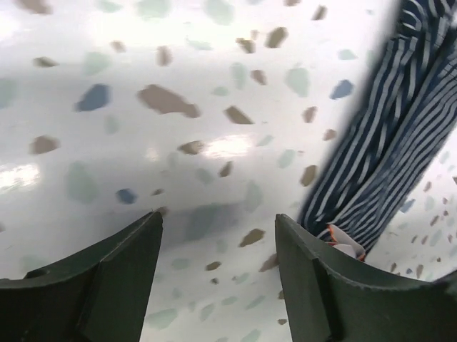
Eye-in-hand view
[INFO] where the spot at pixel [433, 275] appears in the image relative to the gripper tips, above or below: Below
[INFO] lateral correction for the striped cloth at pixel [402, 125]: Right
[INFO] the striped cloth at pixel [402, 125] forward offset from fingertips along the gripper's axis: 0.08m
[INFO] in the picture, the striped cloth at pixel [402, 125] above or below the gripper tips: Above
